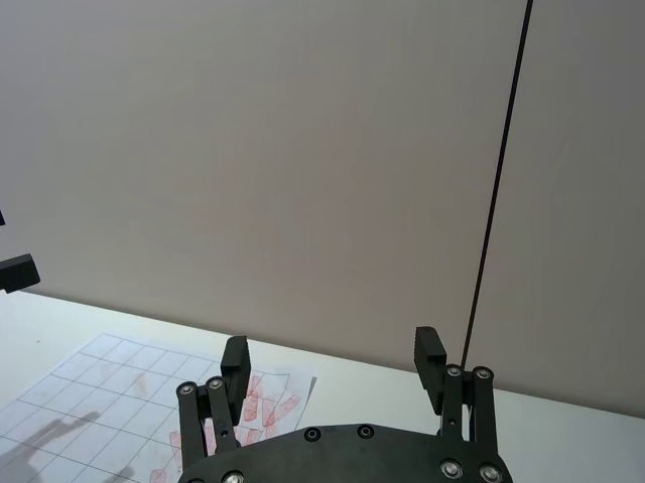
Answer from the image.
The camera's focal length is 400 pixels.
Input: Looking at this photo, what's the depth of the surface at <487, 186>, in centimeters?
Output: 35.9cm
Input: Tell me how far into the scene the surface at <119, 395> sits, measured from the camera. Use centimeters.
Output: 42.6cm
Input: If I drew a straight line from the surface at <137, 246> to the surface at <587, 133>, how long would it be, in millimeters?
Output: 509mm
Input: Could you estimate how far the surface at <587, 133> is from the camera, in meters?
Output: 0.319m
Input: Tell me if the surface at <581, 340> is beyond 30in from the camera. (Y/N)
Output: N
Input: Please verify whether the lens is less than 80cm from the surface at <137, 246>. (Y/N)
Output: Y
